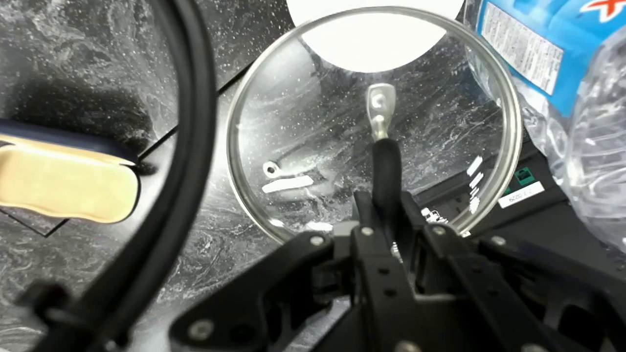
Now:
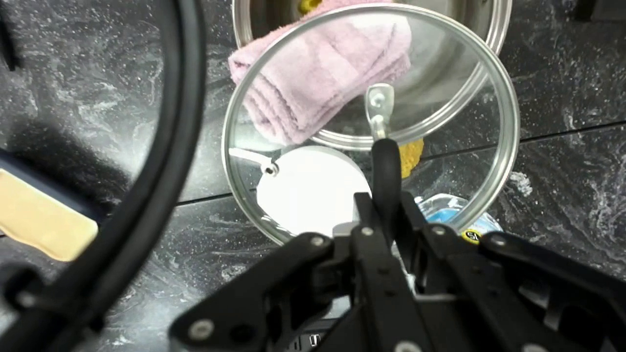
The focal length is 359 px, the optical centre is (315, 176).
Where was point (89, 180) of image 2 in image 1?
[97, 120]
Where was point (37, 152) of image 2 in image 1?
[28, 109]
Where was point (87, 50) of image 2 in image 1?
out of view
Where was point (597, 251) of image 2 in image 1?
out of view
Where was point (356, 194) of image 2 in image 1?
moved
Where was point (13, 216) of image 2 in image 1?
[43, 194]
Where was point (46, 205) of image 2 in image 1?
[70, 170]
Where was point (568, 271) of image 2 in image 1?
on the gripper
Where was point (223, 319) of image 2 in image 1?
on the gripper
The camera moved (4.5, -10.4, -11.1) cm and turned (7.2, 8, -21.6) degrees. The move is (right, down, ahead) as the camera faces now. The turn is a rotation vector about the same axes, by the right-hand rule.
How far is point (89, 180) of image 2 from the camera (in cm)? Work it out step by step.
In image 1: (97, 120)
Lens distortion: small
Corrected for the turn = (97, 120) rotated by (-7.2, -8, 21.6) degrees = (62, 71)
Disparity in y = 71 - 180 = -109 px
Pixels from centre = 71 - 176 = -105 px
Depth = (focal length * move down - pixels from centre * move ahead) / disparity = (359 * (-10.4) - (-105) * (-11.1)) / (-109) = (-3733.6 - 1165.5) / (-109) = -4899.1 / (-109) = 44.9 cm
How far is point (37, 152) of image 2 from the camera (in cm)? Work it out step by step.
In image 1: (28, 109)
Lens distortion: small
Corrected for the turn = (28, 109) rotated by (-7.2, -8, 21.6) degrees = (-8, 30)
Disparity in y = 30 - 152 = -122 px
Pixels from centre = 30 - 176 = -146 px
Depth = (focal length * move down - pixels from centre * move ahead) / disparity = (359 * (-10.4) - (-146) * (-11.1)) / (-122) = (-3733.6 - 1620.6) / (-122) = -5354.2 / (-122) = 43.9 cm
